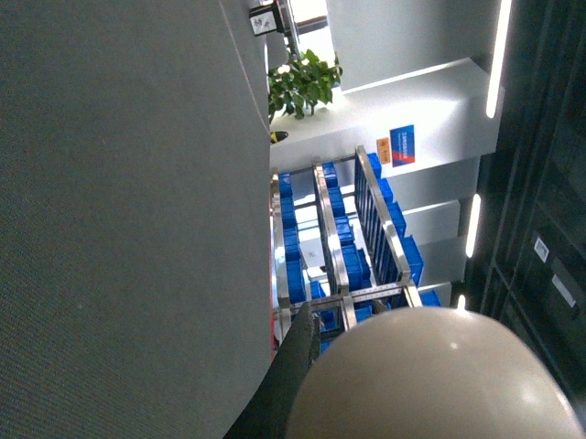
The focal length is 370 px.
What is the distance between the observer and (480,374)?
71mm

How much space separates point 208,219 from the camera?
20.74 inches

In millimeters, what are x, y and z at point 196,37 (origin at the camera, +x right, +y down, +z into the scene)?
(-192, -349, 671)

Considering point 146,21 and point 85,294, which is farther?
point 146,21

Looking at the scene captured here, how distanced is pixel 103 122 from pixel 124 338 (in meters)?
0.185

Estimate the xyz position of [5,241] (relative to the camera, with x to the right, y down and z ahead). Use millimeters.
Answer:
(-162, 7, 201)

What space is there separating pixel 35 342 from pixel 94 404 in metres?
0.061

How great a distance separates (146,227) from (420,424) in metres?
0.333

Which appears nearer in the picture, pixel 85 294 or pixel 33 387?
pixel 33 387

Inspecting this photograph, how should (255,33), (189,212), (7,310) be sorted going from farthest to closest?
(255,33) → (189,212) → (7,310)

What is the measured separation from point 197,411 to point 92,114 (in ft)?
0.956

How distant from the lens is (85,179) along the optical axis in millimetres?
277

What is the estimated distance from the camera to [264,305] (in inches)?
28.70

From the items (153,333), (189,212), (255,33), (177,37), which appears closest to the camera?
(153,333)

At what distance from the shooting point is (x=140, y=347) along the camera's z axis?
0.297m

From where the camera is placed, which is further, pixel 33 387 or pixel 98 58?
pixel 98 58

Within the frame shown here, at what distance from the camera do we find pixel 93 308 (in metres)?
0.254

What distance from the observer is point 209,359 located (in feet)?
1.385

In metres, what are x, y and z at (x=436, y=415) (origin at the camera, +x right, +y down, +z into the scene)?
(0.024, 0.034, 0.067)

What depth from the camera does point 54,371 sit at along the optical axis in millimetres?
212

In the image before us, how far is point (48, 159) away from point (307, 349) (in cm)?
24.1

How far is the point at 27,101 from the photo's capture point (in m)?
0.238

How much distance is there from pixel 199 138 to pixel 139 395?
0.389 metres
